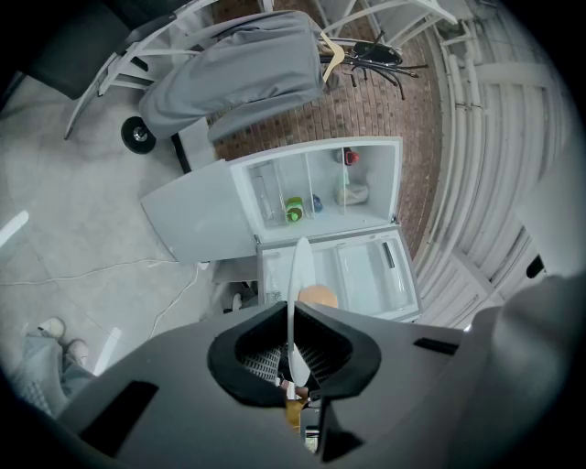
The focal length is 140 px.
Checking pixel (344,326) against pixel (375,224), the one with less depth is pixel (344,326).
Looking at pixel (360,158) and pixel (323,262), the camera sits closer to pixel (323,262).
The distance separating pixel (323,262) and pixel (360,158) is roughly 74 centimetres.
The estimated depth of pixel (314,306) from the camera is 9 centimetres.
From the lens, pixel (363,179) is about 86 centimetres away.
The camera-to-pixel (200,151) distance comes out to 92 centimetres.
